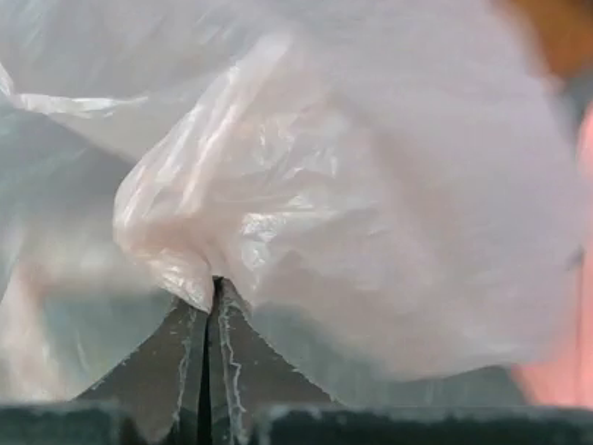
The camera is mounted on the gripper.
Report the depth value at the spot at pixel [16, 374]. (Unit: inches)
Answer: Its depth is about 13.7in.
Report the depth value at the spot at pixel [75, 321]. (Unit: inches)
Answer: Its depth is about 14.6in.
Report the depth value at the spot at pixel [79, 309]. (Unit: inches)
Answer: Its depth is about 14.7in.
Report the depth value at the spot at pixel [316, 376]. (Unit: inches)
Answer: Its depth is about 14.7in.
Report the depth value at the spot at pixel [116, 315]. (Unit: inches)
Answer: Its depth is about 14.8in.
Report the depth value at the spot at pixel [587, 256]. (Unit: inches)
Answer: Its depth is about 16.4in.
